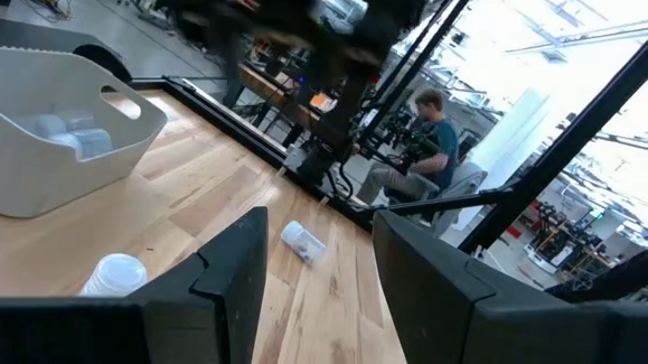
The along-axis distance from the fingertips to the basket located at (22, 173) works out to 15.1 cm.
The lateral shift required before the jaws line up with the basket is 21.1 cm to the left.
